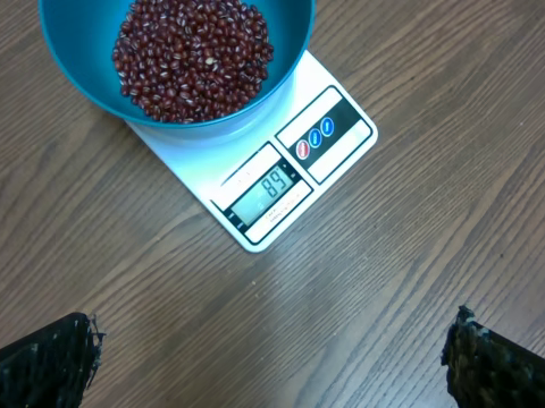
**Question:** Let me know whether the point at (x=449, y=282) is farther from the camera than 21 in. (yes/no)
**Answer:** No.

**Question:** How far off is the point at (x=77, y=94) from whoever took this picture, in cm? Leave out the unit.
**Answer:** 31.8

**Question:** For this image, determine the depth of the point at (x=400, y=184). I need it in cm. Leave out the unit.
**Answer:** 32.5

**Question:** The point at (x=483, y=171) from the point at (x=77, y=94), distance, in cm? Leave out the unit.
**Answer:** 36.6

